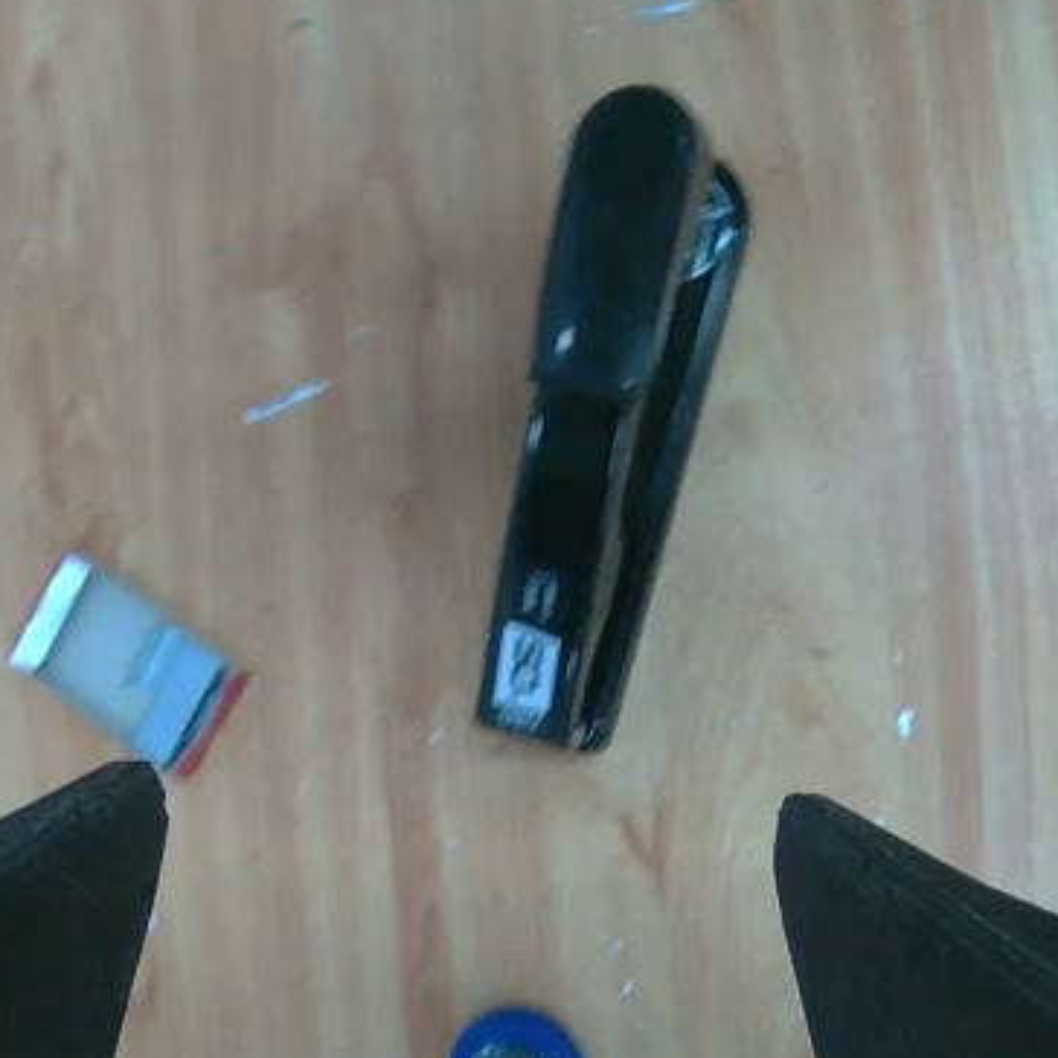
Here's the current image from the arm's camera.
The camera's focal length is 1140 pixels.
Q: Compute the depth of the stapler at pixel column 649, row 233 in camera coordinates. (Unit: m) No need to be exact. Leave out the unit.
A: 0.23
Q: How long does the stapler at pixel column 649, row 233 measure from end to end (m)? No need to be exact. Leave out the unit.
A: 0.14
